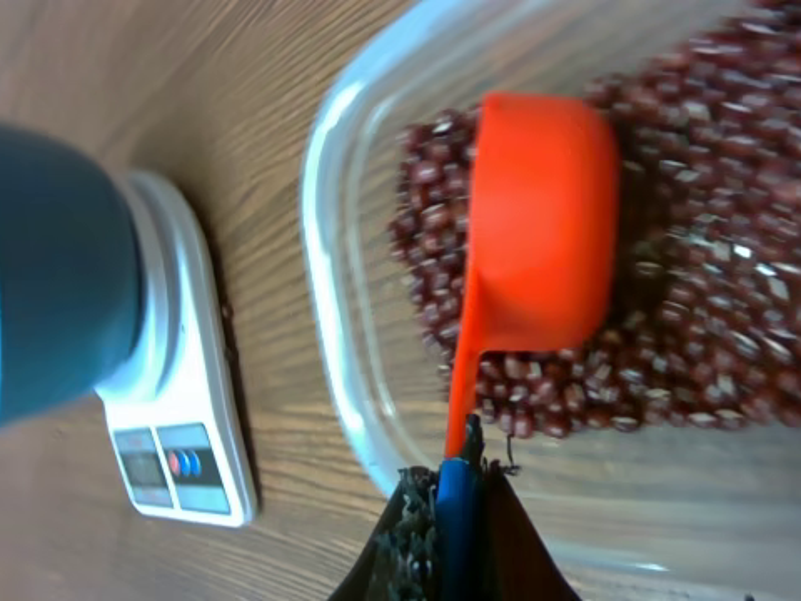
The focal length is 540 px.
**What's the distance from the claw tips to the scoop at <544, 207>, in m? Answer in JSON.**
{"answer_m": 0.058}

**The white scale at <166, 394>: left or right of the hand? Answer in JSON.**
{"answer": "left"}

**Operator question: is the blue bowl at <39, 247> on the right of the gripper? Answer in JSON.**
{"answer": false}

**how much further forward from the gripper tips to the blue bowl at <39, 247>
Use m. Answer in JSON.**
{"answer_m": 0.151}

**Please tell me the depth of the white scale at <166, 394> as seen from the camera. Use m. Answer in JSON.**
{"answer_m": 0.320}

